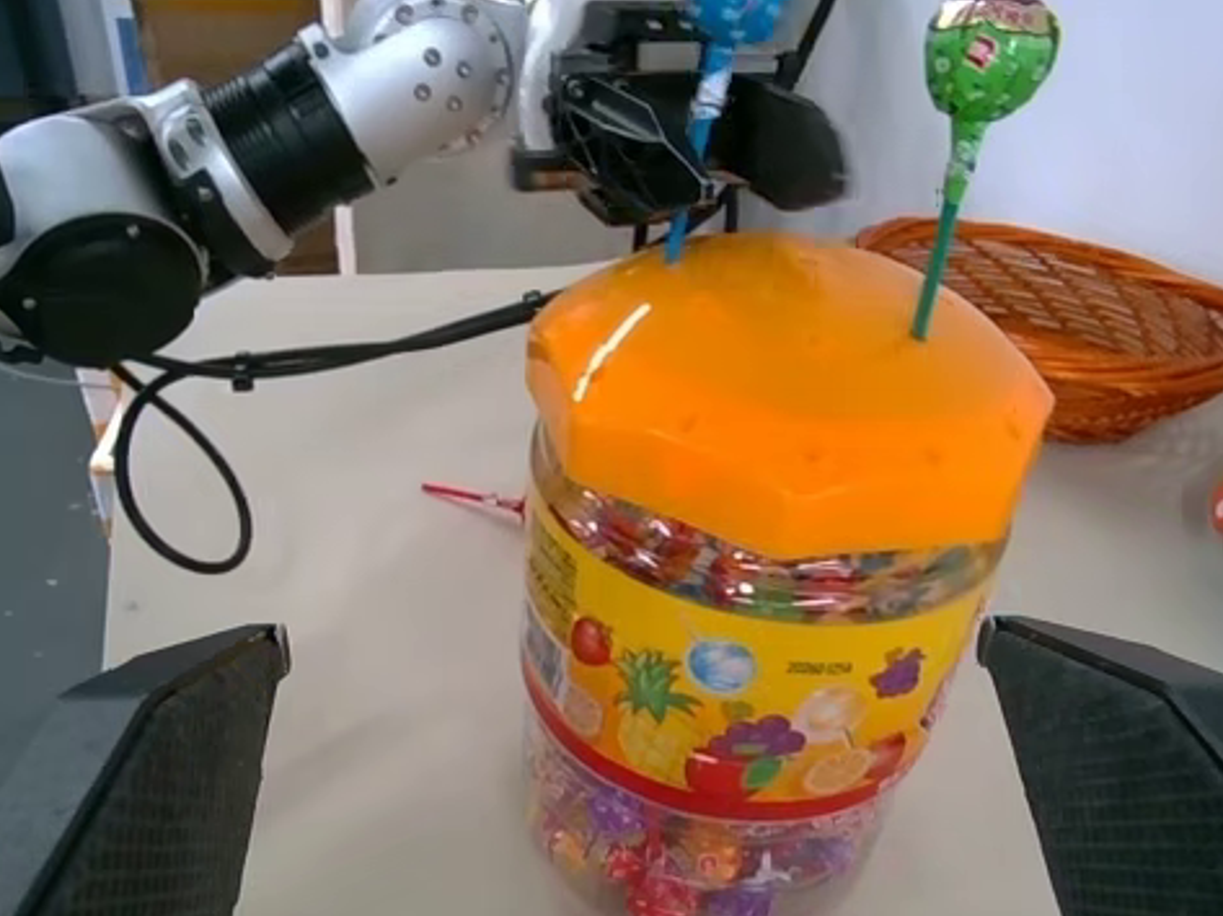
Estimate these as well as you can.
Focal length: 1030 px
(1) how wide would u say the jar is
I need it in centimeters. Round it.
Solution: 13
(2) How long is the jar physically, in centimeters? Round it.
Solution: 22
